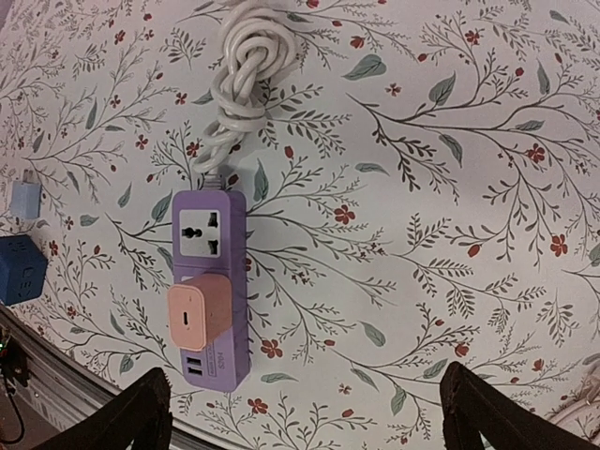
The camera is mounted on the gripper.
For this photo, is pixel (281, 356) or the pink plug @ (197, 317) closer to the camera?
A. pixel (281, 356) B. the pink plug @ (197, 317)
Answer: B
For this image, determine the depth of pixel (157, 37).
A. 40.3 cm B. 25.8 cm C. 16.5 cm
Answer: B
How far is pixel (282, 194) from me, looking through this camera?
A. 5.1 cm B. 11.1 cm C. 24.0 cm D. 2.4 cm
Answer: C
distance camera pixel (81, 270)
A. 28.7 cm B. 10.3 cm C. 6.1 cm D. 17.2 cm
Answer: A
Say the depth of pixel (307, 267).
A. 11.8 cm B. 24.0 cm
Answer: B
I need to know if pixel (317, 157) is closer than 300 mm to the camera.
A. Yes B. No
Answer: A
